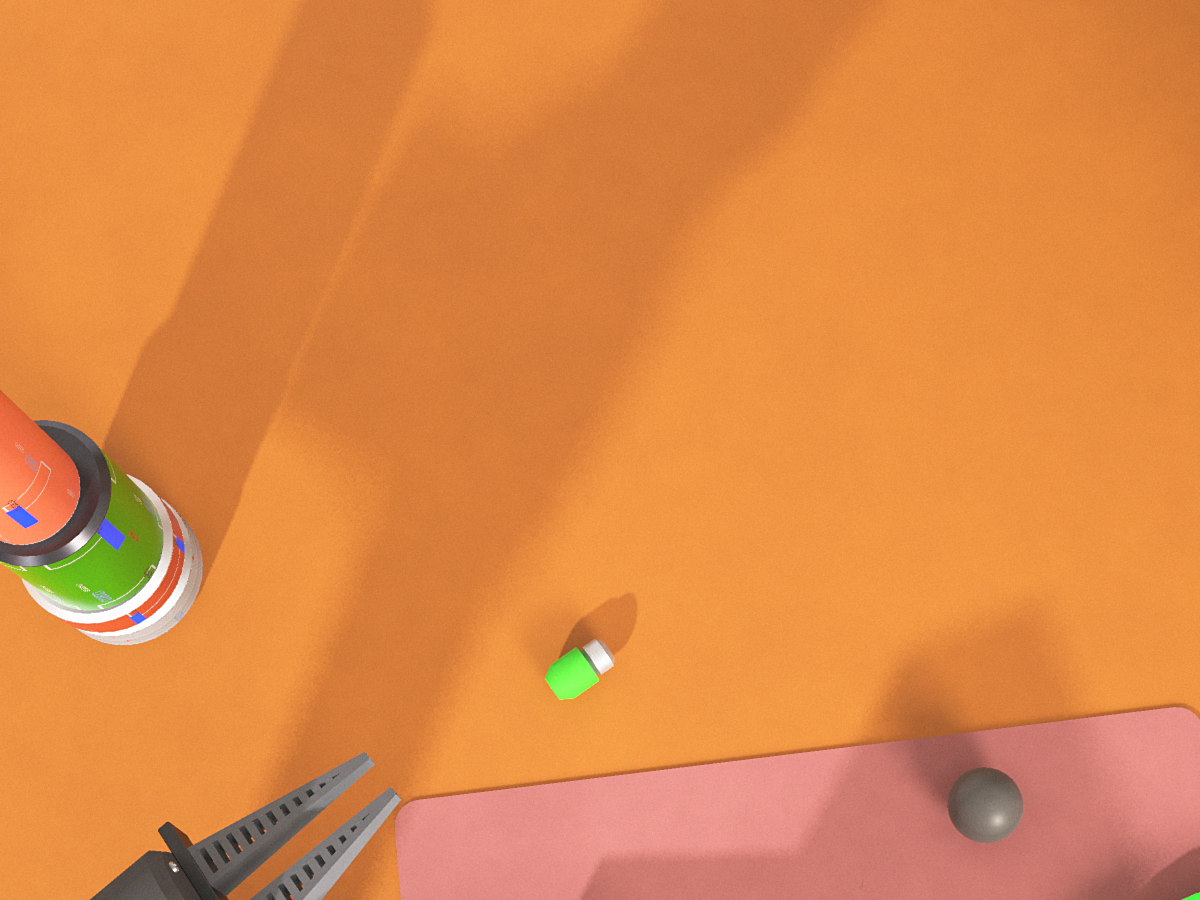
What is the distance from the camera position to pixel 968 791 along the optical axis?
1060mm

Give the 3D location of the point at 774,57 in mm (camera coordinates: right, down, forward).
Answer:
(106, -238, 1228)

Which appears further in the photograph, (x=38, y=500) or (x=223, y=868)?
(x=38, y=500)

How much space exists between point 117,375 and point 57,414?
0.04 meters

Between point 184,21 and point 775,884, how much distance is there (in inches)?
24.90

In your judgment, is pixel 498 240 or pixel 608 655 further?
pixel 498 240

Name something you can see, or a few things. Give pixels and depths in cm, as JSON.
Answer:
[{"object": "plug", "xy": [579, 669], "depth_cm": 110.3}]

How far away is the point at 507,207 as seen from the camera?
3.960 ft

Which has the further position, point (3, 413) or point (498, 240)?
point (498, 240)

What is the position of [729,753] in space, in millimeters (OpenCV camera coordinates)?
(71, 166, 1109)

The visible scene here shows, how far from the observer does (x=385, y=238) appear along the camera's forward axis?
1.21m

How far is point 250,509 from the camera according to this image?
1.16m

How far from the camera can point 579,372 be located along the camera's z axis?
1175 millimetres

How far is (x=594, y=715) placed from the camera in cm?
111.8

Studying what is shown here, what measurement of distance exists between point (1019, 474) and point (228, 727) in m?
0.47

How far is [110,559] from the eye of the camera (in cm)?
101.3

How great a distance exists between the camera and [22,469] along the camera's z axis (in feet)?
2.94

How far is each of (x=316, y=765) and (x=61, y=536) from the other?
0.22m
